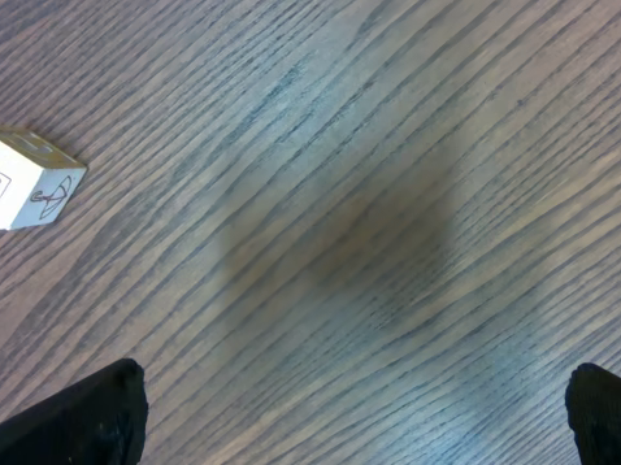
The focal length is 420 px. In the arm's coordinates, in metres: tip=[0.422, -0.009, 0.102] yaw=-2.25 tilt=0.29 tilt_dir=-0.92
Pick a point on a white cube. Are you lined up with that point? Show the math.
White cube: at (16, 174)
Spot straight below the gripper: (350, 270)
Gap right in the picture ≈ -0.130 m
Gap up in the picture ≈ 0.045 m
Picture right, in the arm's axes = (cos(yaw), sin(yaw)) = (cos(-2.25), sin(-2.25)) = (-0.628, -0.778)
Picture up, in the arm's axes = (-sin(yaw), cos(yaw)) = (0.778, -0.628)
Move = gap right · picture right + gap up · picture up = -0.130 · (-0.628, -0.778) + 0.045 · (0.778, -0.628) = (0.117, 0.073) m
Target = tip + move = (0.422, -0.009) + (0.117, 0.073) = (0.539, 0.064) m
Length of the move = √(0.117² + 0.073²) = 0.138 m
Lined up (within 0.02 m)? 0.138 ≥ 0.02, so no
